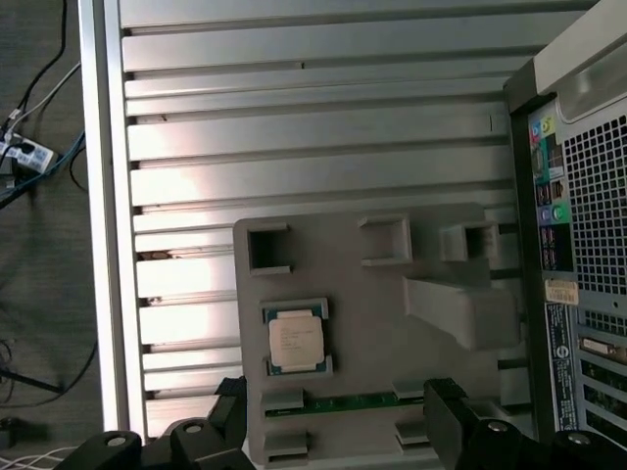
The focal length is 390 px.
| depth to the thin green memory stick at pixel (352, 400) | 0.319 m |
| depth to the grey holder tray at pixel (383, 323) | 0.329 m |
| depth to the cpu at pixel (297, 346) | 0.311 m |
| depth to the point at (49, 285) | 1.128 m |
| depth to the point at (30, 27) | 1.154 m |
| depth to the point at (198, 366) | 0.331 m |
